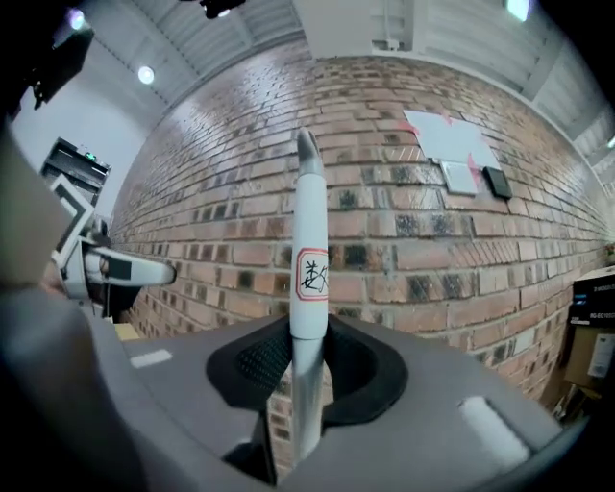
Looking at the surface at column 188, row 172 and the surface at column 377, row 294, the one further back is the surface at column 188, row 172.
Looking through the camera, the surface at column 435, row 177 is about 10.0 inches away.
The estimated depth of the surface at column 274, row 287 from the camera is 11.7 inches.
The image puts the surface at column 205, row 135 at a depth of 23.0 inches.
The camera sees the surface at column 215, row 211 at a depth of 15.7 inches.
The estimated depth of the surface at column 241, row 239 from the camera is 13.6 inches.
